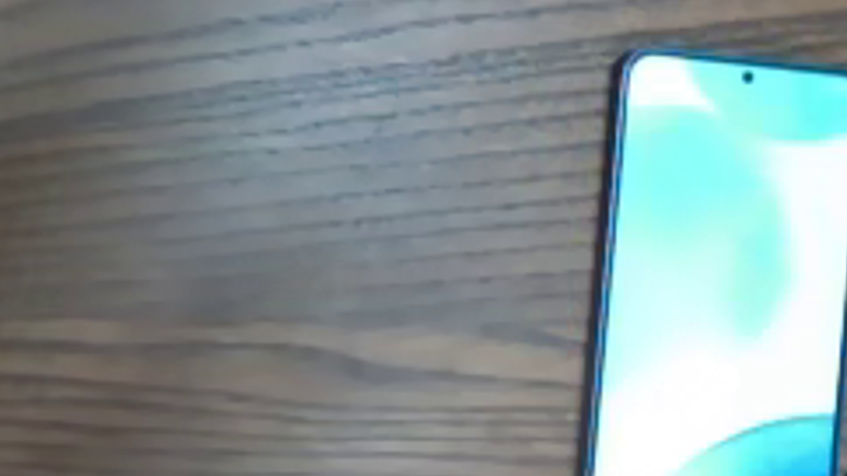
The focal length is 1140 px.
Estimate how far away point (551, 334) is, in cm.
33.3
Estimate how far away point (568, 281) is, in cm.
33.3
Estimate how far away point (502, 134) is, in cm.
33.2
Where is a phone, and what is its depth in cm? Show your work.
Pixel: (726, 264)
Opposite edges: (595, 321), (846, 343)
Size in the image = √((846 - 595)² + (343 - 321)²) = 252 px
Actual size ≈ 7.7 cm
Depth = focal length × actual size / size in the image = 1140 × 7.7 / 252 = 34.8 cm
